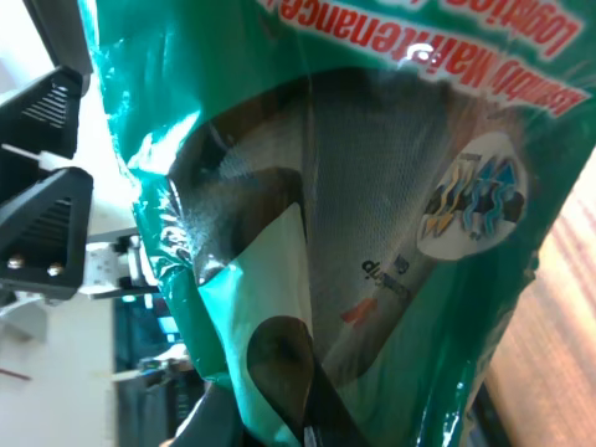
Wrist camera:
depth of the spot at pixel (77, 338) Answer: 311.1cm.
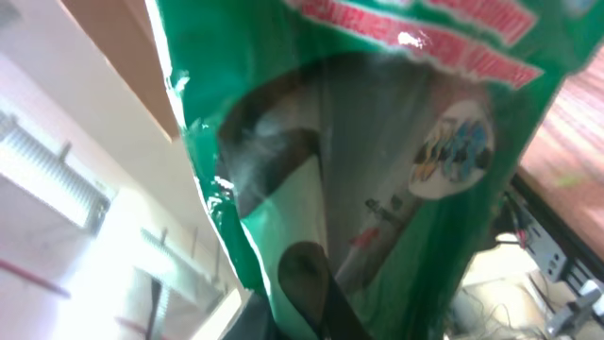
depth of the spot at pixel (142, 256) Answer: 267.0cm.
